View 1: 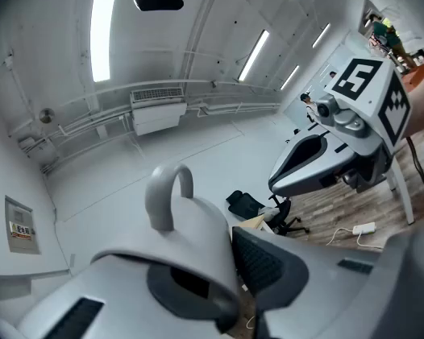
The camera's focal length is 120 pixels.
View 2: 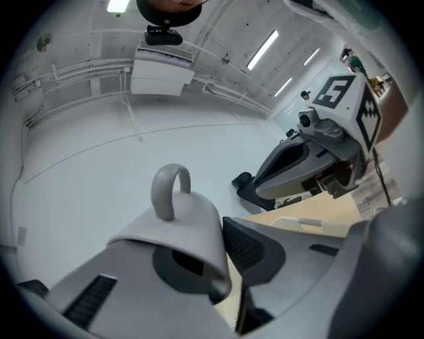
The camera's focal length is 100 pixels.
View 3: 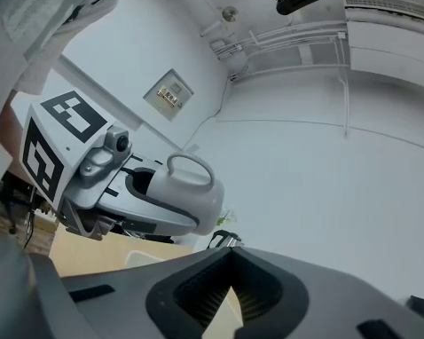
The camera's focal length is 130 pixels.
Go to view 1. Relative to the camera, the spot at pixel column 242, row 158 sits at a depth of 2.88 metres.
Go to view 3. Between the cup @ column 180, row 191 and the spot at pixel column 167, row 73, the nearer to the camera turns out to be the cup @ column 180, row 191.
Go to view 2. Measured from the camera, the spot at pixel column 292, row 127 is 4.15 metres away.
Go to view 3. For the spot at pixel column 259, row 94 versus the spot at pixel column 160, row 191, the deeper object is the spot at pixel column 259, row 94.
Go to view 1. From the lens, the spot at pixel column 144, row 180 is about 1.85 metres away.
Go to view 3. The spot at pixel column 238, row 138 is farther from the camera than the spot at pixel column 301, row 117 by 0.41 metres.
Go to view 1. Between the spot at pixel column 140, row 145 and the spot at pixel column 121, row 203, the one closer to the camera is the spot at pixel column 121, row 203.
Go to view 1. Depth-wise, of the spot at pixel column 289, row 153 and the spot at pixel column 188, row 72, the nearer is the spot at pixel column 289, row 153.
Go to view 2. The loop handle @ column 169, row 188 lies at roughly 0.07 metres from the camera.
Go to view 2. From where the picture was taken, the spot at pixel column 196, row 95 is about 2.26 metres away.
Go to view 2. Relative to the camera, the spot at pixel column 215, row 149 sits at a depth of 1.57 metres.
